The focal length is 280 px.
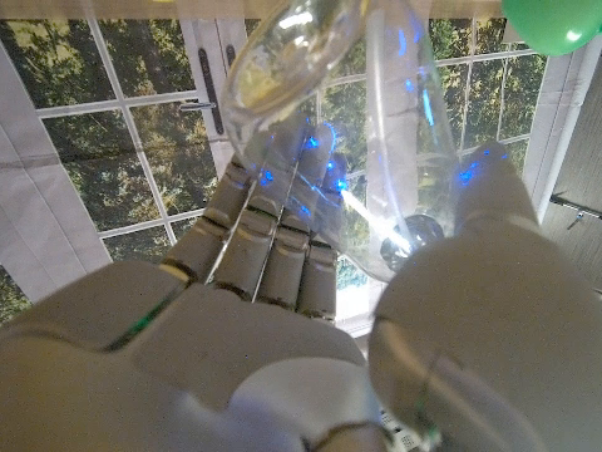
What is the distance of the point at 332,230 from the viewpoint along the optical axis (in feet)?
0.395

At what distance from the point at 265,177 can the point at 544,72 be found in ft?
3.072

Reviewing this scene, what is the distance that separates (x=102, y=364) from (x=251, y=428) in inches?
1.19

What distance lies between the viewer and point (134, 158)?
507mm

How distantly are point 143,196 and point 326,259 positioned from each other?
1.691 ft

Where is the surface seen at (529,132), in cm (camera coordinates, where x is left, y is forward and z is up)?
(-64.8, 77.2, 24.4)

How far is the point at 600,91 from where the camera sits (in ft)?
4.640

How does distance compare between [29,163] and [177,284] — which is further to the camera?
[29,163]

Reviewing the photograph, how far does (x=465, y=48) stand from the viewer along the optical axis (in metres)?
0.624

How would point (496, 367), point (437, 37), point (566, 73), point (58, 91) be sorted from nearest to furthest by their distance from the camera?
point (496, 367), point (58, 91), point (437, 37), point (566, 73)

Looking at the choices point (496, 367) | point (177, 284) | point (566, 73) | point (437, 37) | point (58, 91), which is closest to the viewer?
point (496, 367)

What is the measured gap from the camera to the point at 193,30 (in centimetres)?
46.2

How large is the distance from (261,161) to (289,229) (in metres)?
0.028

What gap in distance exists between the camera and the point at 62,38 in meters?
0.421

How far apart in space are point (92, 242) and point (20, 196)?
116mm

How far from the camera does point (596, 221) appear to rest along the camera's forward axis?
4.954 feet

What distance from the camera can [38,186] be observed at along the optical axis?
0.480m

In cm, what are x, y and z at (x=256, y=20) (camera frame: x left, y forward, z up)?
(7.3, 48.4, 31.6)

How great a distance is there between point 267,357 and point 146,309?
0.098ft

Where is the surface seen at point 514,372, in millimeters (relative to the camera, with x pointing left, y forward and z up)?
(-38, 47, -24)

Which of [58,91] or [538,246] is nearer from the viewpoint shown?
[538,246]

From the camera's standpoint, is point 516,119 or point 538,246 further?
point 516,119

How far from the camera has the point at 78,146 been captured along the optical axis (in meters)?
0.476
